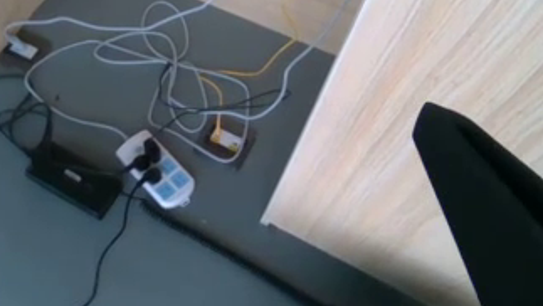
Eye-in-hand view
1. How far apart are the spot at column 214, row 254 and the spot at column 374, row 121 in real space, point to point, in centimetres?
Roughly 49 centimetres.
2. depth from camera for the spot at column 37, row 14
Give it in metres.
Roughly 1.21 metres.
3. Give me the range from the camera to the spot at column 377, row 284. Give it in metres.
Roughly 1.11 metres.
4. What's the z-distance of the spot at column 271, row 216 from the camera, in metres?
Roughly 1.04 metres.
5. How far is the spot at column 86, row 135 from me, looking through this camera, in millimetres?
Roughly 1115 millimetres.
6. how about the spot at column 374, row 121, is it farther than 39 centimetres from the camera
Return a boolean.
True
